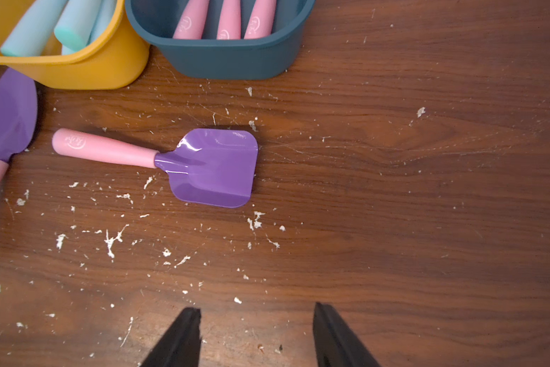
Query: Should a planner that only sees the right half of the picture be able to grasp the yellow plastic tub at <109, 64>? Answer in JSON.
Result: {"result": "no"}
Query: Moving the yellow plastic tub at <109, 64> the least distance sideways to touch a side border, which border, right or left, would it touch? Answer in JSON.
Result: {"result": "left"}
